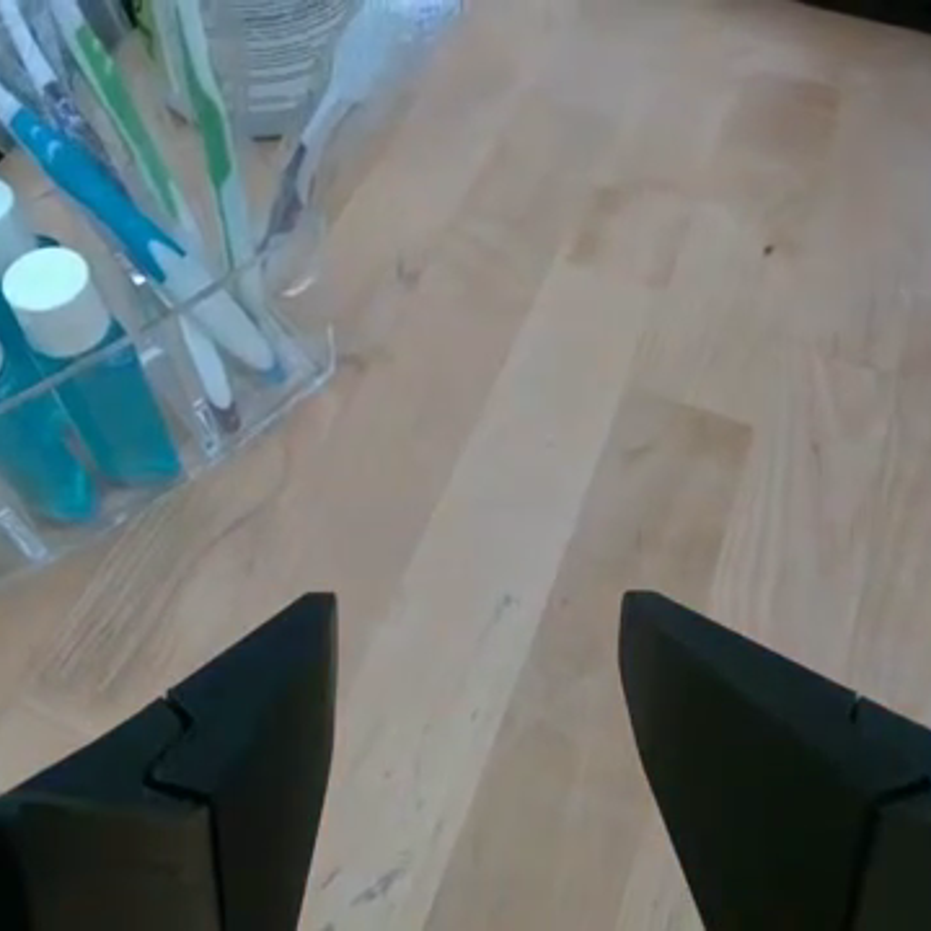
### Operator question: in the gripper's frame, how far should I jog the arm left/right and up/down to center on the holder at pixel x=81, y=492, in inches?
4.4 left, 1.6 down

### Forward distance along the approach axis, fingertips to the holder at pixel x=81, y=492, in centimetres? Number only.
15.3

